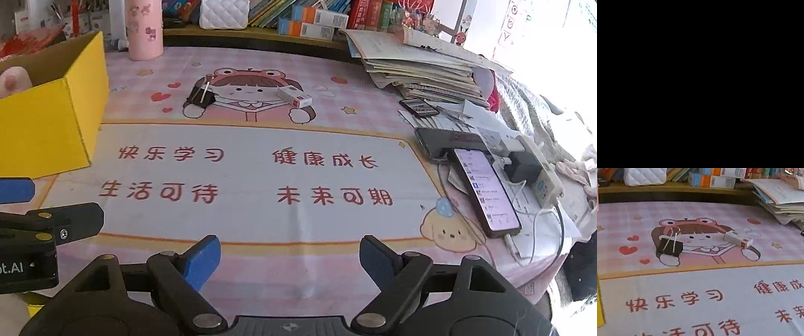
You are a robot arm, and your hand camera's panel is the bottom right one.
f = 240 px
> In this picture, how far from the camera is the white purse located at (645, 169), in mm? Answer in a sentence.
The white purse located at (645, 169) has a depth from the camera of 646 mm.
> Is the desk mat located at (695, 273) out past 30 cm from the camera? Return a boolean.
True
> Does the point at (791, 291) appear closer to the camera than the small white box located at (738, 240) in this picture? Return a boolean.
True
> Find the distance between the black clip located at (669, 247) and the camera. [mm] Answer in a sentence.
The distance from the camera to the black clip located at (669, 247) is 422 mm.
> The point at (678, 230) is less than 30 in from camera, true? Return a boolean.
True
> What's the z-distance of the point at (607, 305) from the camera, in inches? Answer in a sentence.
Relative to the camera, the point at (607, 305) sits at a depth of 11.4 in.
